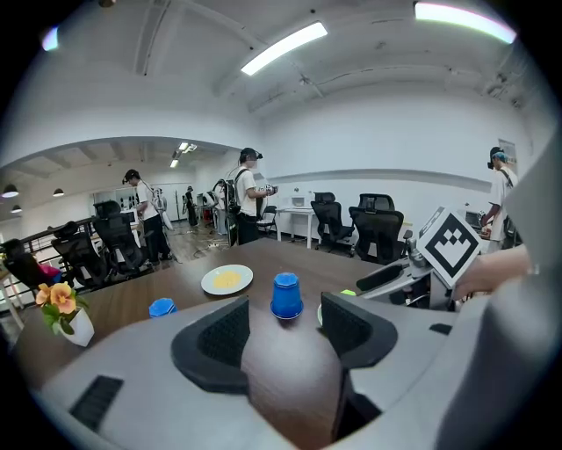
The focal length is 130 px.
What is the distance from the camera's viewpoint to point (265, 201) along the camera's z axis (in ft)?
10.656

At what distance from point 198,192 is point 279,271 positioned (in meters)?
5.478

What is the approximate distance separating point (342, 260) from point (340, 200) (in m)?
1.998

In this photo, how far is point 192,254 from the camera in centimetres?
218.6

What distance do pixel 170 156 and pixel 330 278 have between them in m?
6.192

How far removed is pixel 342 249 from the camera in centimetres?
224.1

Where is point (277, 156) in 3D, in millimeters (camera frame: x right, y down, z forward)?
(-127, -1606, 2732)

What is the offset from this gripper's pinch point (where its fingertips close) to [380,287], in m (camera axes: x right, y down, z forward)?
(0.124, 0.028, 0.036)

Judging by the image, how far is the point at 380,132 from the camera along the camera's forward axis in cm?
149.9

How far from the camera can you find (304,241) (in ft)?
9.243

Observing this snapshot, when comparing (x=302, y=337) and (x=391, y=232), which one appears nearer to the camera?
(x=302, y=337)

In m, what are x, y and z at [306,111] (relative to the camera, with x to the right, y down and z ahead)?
(0.474, -2.298, 2.081)

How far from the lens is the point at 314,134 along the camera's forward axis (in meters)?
2.135

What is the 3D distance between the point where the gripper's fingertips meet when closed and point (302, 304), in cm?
20.4

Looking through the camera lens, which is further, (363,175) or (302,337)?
(363,175)

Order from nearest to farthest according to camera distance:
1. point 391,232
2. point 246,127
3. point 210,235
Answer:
point 391,232 < point 246,127 < point 210,235

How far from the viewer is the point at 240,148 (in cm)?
254.6

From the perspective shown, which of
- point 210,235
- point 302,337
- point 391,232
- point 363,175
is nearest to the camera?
point 302,337

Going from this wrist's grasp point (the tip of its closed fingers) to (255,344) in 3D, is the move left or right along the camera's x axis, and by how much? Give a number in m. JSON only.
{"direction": "left", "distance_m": 0.054}

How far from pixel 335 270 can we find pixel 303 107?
307.0 centimetres

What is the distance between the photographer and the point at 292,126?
2.343 metres

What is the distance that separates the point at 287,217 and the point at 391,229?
2.200m

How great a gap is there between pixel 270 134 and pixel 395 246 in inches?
126.31

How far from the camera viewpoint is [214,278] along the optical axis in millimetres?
366

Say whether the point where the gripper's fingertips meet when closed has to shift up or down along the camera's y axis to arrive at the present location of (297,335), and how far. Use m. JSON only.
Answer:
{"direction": "down", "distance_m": 0.142}

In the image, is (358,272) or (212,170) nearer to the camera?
(358,272)

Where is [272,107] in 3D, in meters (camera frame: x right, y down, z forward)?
(-0.228, -2.720, 2.376)
